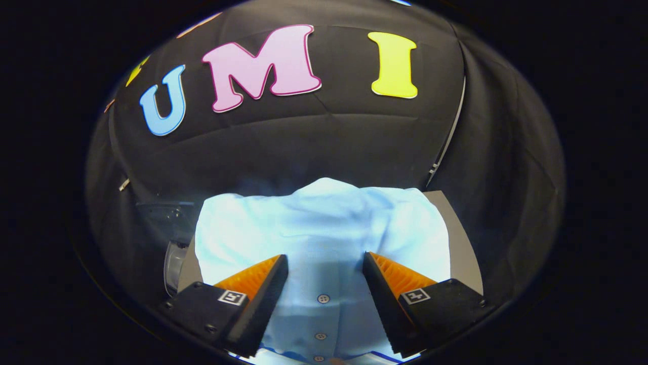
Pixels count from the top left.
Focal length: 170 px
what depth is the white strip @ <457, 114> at 42.2cm from the camera.
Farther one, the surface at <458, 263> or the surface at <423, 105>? The surface at <423, 105> lies farther out.
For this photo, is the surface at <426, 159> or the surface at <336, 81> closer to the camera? Looks like the surface at <336, 81>.
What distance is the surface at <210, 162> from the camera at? 51.5cm, roughly.
